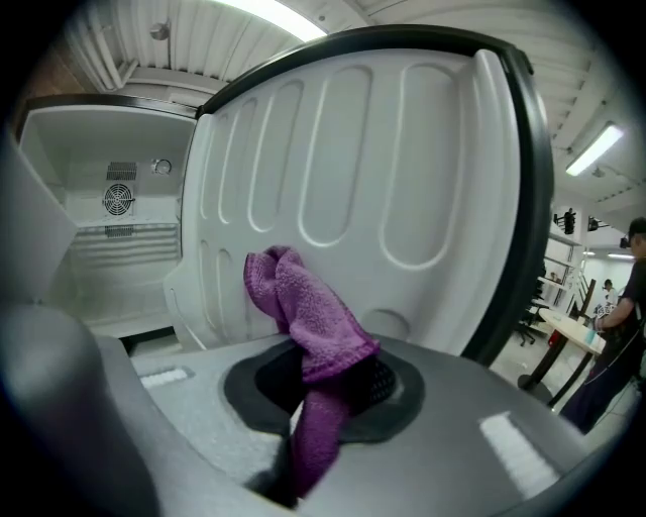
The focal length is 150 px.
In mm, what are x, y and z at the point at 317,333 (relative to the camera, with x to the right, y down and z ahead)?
(-6, 42, 78)

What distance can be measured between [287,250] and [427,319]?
10.5cm

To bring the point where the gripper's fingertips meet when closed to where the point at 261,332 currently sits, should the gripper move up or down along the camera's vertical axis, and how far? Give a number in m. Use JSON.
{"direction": "down", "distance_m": 0.030}

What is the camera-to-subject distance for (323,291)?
0.09 metres

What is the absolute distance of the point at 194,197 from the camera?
0.538ft

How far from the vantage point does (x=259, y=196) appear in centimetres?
11.9

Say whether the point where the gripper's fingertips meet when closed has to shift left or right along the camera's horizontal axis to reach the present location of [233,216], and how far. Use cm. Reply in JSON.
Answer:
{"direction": "left", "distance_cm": 9.0}

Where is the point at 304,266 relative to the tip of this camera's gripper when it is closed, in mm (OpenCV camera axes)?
(-11, -46, 3)

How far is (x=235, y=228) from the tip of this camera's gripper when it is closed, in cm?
12.3

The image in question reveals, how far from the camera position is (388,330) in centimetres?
9.1

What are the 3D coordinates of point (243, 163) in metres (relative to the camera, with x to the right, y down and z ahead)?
(-0.083, -0.091, 0.124)

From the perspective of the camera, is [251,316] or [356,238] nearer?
[356,238]

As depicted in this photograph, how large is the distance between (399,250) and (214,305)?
0.25 metres

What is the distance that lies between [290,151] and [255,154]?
4.2 cm

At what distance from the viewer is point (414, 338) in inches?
3.24

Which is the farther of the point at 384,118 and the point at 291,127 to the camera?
the point at 291,127

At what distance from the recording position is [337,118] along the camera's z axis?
80mm

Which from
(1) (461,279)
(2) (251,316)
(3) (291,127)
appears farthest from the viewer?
(2) (251,316)

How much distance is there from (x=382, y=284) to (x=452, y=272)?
0.131 feet

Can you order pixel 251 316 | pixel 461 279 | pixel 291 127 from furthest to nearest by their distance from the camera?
pixel 251 316 → pixel 291 127 → pixel 461 279

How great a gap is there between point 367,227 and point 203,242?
8.56 inches

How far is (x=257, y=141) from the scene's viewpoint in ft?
0.37

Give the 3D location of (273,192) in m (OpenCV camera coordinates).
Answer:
(-0.044, -0.051, 0.112)

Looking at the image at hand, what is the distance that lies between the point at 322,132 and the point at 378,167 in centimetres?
4.8

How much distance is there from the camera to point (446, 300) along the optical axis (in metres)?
0.07

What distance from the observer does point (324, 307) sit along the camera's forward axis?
8.6cm
